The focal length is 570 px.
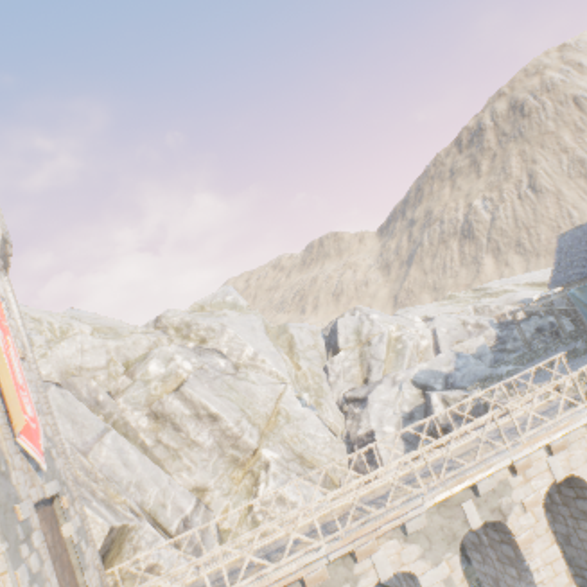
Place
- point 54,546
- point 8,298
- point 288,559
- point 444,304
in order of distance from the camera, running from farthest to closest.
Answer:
point 444,304 → point 8,298 → point 54,546 → point 288,559

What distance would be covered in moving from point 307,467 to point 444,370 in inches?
417

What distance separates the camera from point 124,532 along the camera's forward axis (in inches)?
906

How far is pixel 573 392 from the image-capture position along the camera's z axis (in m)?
20.9

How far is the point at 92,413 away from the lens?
27346 mm

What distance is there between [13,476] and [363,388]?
25.2m

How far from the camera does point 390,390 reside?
3551cm

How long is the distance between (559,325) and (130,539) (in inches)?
1131

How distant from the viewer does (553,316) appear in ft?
131

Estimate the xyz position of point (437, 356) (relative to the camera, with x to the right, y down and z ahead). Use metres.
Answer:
(9.50, 4.09, 37.39)

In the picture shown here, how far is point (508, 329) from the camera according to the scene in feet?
133

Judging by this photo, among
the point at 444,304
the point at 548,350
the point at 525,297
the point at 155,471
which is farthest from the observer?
the point at 444,304

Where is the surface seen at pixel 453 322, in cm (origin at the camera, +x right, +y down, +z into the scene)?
(1219, 215, 4303)

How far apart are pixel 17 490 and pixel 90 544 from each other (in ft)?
22.6

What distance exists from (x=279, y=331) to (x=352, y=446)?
1132 centimetres

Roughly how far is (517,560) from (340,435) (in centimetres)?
1854

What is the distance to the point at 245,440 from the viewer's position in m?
31.3

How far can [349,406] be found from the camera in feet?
119

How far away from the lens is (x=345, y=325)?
41.8 m

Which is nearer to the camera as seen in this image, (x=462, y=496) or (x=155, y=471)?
(x=462, y=496)

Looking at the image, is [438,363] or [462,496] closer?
[462,496]

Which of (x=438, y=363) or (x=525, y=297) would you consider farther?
(x=525, y=297)

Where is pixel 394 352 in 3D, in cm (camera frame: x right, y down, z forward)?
(691, 399, 3883)
